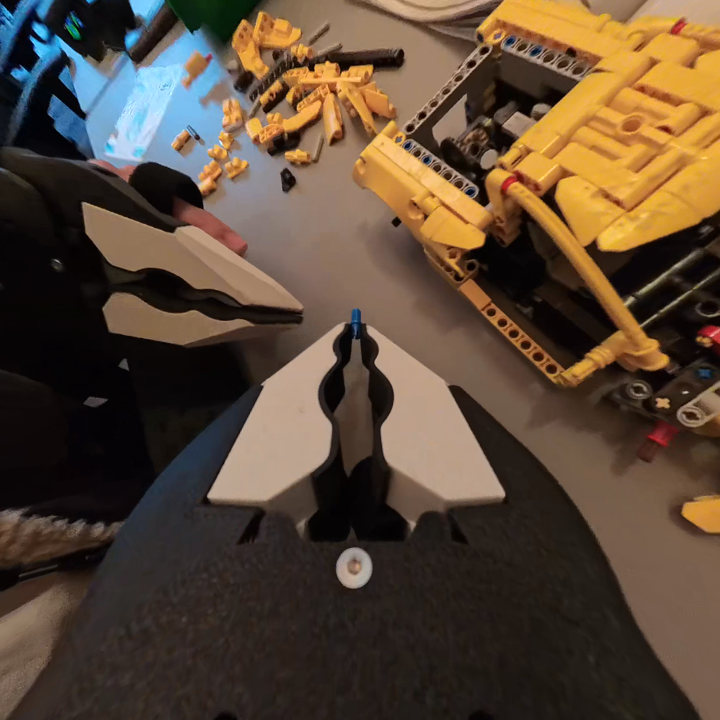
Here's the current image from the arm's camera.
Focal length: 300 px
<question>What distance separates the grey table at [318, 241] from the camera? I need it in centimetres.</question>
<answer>23.0 cm</answer>
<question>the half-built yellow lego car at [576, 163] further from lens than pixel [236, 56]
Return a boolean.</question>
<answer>False</answer>
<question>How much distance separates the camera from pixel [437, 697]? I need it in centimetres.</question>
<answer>3.8 cm</answer>
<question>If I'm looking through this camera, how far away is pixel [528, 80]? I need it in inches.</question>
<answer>5.9 in</answer>
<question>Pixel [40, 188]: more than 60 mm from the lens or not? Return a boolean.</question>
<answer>True</answer>
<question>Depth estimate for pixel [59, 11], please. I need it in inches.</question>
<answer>19.6 in</answer>
